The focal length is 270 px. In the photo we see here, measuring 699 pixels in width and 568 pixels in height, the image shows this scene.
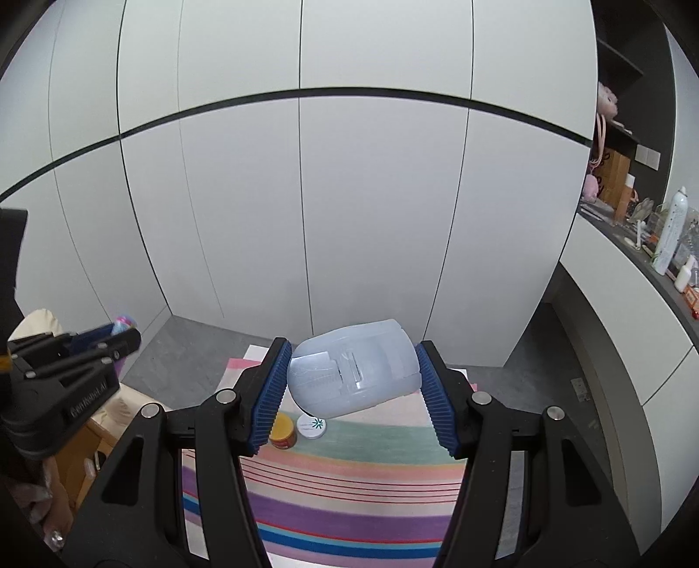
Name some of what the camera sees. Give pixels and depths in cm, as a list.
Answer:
- yellow-lidded round tin [283, 431]: 39.5 cm
- white round tin [311, 426]: 44.5 cm
- translucent pale blue plastic box [354, 372]: 10.5 cm
- cloth [350, 481]: 37.0 cm

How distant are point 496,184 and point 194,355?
1.400 m

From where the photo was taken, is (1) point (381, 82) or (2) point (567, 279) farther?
(2) point (567, 279)

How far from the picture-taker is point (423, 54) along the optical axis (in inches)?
19.51

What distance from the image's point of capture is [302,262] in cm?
92.7

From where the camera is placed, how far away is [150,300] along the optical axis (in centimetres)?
112.1

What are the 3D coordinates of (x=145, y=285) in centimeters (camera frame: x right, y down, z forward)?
(-104.3, 4.9, 108.1)

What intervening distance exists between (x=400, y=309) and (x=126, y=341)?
90.3 cm

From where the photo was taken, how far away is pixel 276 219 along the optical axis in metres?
0.847

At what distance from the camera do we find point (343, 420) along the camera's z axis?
0.475 meters

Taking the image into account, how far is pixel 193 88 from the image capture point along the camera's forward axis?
61.0cm

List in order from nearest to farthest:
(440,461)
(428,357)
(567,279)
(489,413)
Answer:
1. (489,413)
2. (428,357)
3. (440,461)
4. (567,279)

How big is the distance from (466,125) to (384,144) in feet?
0.766

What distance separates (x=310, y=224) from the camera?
0.841m

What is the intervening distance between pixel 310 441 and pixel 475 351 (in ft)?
2.812

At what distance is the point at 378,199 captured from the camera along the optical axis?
29.71 inches

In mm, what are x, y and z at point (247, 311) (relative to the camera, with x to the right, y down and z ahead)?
(-461, 157, 1132)

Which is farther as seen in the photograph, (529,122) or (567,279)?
(567,279)
